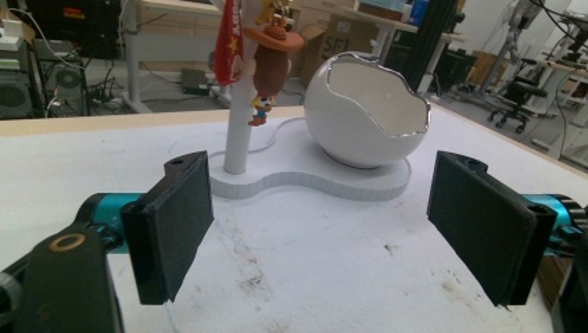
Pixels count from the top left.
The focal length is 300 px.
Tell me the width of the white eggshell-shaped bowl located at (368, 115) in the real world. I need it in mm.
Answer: That'd be about 127 millimetres.
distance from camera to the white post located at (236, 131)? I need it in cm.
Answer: The white post located at (236, 131) sits about 25.4 centimetres away.
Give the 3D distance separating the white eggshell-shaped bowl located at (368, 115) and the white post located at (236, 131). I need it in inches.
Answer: Straight line: 4.7 inches.
